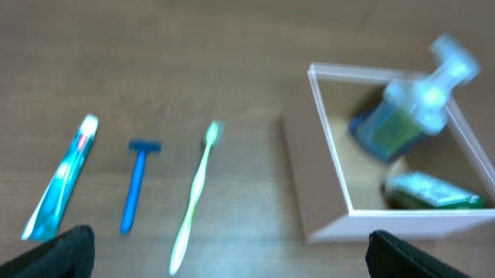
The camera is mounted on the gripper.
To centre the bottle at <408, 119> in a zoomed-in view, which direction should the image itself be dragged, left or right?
left
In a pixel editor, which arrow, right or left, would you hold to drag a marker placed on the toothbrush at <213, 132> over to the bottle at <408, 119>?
right
